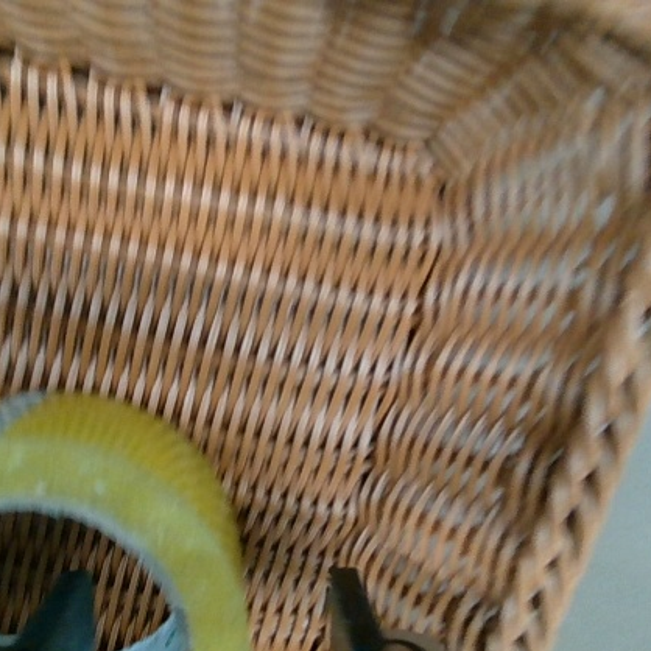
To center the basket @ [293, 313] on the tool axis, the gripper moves 2.4 cm right and 7.6 cm up.
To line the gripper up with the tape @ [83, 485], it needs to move 2.6 cm left.
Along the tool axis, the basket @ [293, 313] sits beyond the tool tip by 2.5 cm.
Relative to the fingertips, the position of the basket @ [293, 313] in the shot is higher.
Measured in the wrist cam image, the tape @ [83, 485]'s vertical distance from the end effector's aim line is 3.9 cm up.
